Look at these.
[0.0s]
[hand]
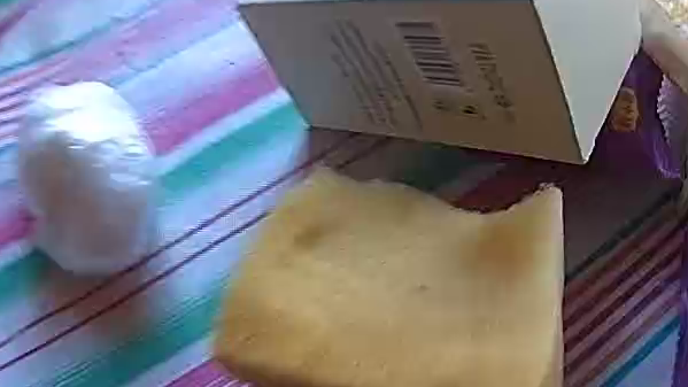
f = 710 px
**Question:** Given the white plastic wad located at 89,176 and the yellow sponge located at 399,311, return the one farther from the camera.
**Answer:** The white plastic wad.

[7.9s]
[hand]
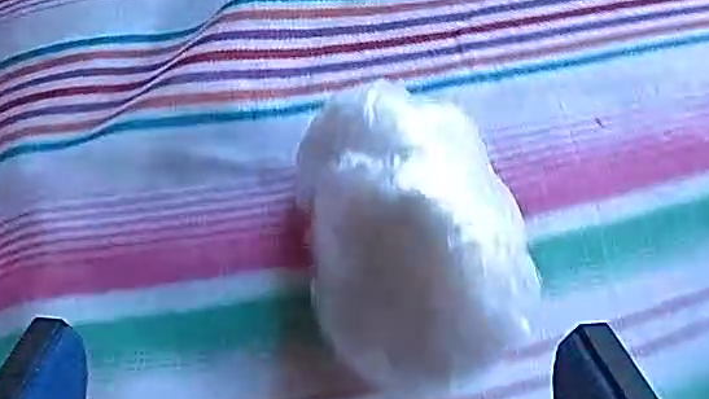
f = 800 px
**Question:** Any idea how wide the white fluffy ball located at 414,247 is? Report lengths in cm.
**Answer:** About 4 centimetres.

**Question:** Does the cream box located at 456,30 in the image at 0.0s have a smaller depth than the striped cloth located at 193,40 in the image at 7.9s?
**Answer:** Yes.

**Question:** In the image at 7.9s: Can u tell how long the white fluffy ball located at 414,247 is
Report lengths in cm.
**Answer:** About 7 centimetres.

